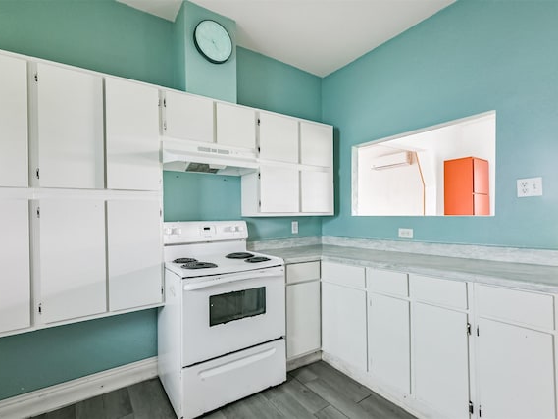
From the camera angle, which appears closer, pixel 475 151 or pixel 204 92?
pixel 204 92

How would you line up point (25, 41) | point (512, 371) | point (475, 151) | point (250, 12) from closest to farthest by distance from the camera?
1. point (512, 371)
2. point (25, 41)
3. point (250, 12)
4. point (475, 151)

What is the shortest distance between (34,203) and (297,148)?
211 centimetres

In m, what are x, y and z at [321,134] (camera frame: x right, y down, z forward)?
(0.44, -0.80, 3.01)

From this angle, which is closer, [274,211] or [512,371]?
[512,371]

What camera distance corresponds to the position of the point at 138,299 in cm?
192

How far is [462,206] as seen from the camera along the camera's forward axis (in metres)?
3.19

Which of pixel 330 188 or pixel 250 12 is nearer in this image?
pixel 250 12

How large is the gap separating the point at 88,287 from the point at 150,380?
1023mm

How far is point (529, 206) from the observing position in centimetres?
192

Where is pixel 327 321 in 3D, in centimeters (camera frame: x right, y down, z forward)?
(41, 97, 245)

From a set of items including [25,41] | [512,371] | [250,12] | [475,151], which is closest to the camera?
[512,371]

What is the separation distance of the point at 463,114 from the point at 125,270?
278cm

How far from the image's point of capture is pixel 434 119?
2429 mm

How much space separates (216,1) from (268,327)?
2.61m

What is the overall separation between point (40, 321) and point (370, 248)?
8.79 feet

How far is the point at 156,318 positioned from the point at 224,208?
43.5 inches

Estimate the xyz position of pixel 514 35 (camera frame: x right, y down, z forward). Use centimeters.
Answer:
(161, -119, 199)

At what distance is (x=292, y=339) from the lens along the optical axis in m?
2.33

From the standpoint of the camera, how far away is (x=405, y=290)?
1889 millimetres

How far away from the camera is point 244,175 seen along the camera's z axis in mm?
2721

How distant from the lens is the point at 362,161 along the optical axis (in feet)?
10.5

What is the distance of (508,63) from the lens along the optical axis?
202cm
